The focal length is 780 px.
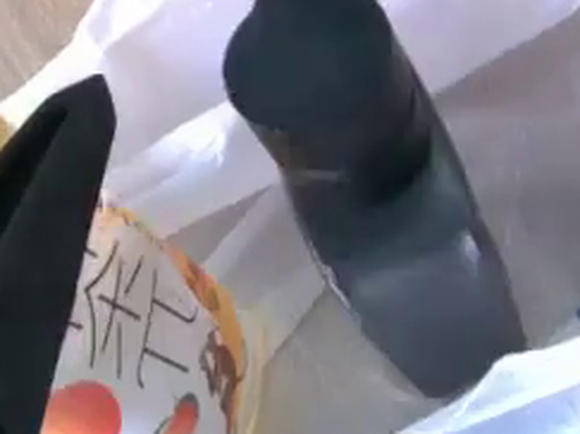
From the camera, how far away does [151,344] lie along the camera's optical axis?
186 millimetres

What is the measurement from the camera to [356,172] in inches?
5.67

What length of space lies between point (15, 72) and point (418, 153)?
24.6 cm

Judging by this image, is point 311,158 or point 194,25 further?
point 194,25

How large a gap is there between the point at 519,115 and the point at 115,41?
14.6 cm

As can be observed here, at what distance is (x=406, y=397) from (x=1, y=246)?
0.164 meters

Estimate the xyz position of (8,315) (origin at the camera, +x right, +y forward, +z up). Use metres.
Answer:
(-0.031, 0.090, -0.011)

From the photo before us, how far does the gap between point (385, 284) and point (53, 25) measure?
0.248 metres

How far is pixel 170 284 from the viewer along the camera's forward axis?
19.9 cm

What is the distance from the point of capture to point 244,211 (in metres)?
0.271

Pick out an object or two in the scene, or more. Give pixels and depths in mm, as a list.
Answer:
- dark bottle [366, 189]: 148 mm

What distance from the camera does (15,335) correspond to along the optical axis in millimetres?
92

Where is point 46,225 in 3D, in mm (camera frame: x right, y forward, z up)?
(-30, 101, -1)

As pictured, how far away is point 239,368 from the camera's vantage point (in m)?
0.233

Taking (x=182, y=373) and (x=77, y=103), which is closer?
(x=77, y=103)

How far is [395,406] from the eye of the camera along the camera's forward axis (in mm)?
233

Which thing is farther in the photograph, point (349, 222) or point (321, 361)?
point (321, 361)

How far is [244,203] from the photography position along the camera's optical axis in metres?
0.272
